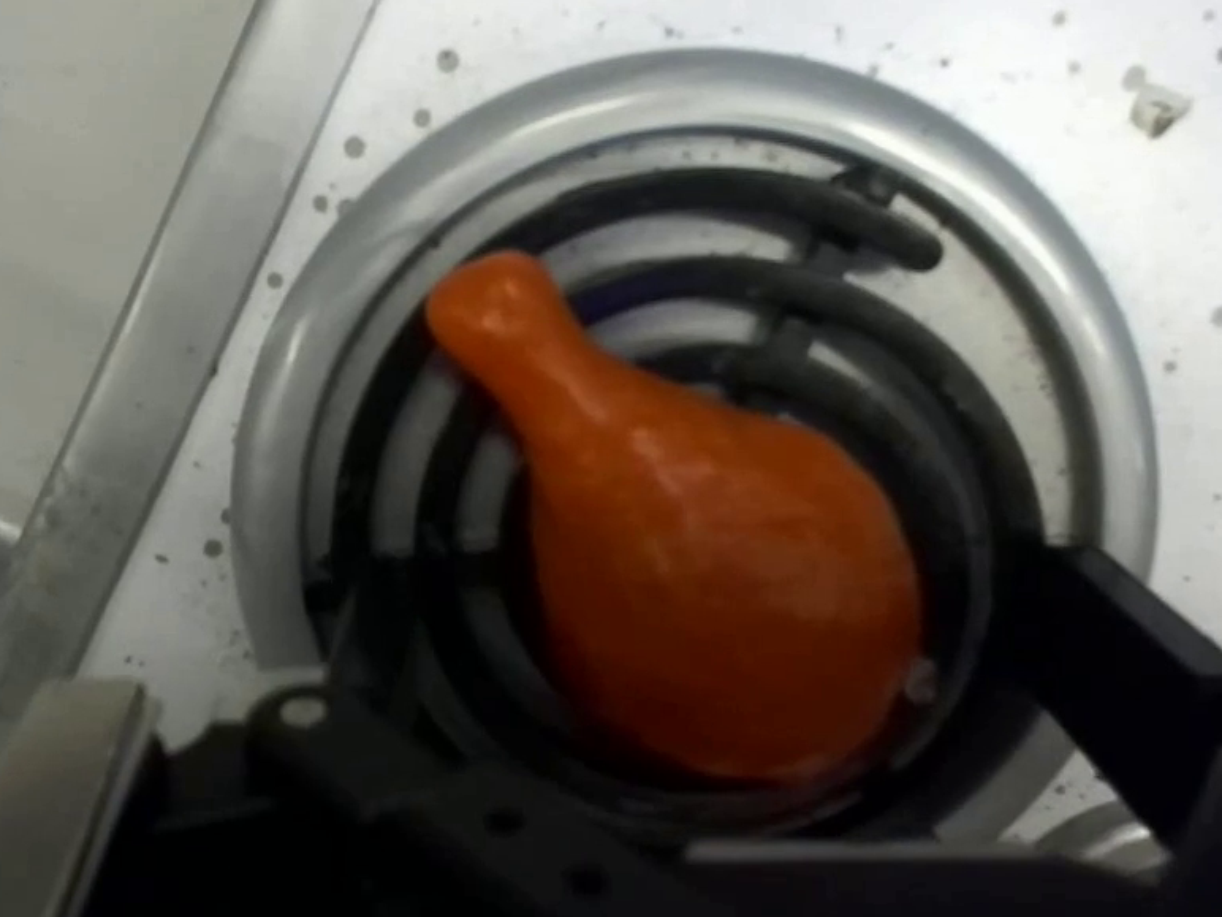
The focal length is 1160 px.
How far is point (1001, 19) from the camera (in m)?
0.161
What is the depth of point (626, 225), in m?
0.155
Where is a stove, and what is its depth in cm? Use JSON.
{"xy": [804, 251], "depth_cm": 15.5}
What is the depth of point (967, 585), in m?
0.152
